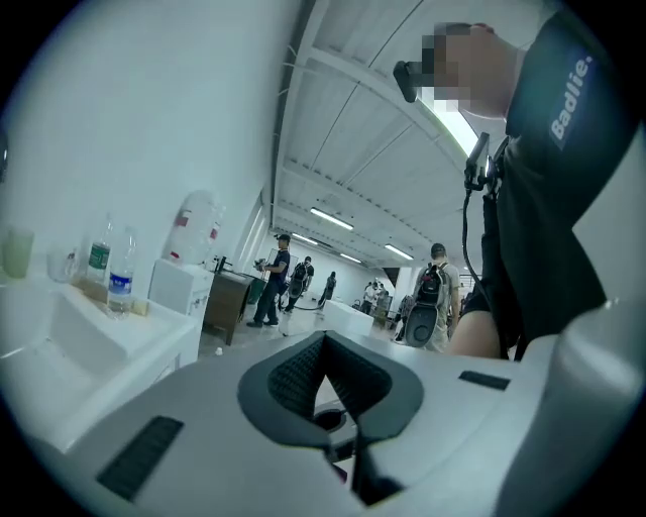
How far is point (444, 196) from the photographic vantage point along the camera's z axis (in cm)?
211.4

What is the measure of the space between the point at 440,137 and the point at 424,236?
106.88 inches

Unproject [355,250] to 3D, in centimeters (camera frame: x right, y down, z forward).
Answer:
(111.2, -25.0, 521.1)

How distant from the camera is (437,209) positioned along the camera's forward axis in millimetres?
2470

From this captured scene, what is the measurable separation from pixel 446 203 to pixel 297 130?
2.823 meters

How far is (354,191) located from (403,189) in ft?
3.180

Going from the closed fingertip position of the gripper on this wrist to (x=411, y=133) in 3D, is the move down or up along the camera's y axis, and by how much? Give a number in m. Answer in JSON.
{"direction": "up", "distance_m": 1.627}

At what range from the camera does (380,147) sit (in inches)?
72.30

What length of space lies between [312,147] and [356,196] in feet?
4.330

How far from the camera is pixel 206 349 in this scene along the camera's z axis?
1204 millimetres

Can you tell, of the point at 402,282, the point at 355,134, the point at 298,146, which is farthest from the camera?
the point at 402,282

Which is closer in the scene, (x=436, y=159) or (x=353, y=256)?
(x=436, y=159)

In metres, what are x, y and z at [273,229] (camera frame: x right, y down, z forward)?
(-1.618, -0.907, 4.674)

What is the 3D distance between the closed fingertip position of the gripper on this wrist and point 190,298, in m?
0.970

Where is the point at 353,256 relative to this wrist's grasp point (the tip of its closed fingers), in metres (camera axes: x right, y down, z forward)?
(0.978, -0.090, 4.826)

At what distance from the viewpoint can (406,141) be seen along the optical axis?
1584 millimetres

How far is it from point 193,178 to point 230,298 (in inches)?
48.32

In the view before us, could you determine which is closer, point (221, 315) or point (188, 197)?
point (188, 197)

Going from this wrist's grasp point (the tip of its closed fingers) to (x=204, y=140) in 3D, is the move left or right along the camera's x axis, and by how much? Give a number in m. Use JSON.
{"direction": "left", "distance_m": 0.690}

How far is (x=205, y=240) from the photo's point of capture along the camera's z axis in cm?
80.7

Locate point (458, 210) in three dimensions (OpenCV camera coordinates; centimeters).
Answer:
(251.6, -88.9, 222.3)

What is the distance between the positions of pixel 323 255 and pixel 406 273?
275.0cm

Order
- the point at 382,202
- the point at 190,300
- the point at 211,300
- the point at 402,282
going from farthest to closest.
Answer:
the point at 402,282, the point at 382,202, the point at 211,300, the point at 190,300

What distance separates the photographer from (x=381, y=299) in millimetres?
4514

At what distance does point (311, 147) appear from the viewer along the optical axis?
2.216 metres

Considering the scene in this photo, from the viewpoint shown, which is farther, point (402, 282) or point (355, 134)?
point (402, 282)

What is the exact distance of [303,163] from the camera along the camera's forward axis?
8.577 ft
